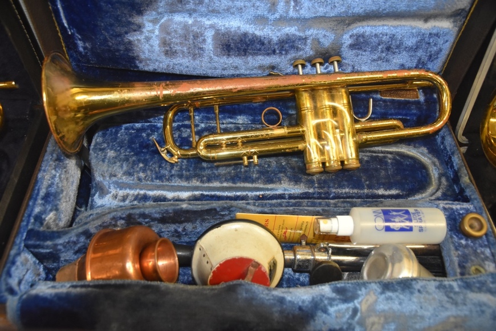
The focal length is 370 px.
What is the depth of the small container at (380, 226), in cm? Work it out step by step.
Opposite edges: (314, 225), (447, 225)
Physical size ≈ 14.1 cm
Size in pixels = 447 - 314 = 133 px
Distance = focal length × physical size / size in pixels = 370 × 14.1 / 133 = 39.2 cm
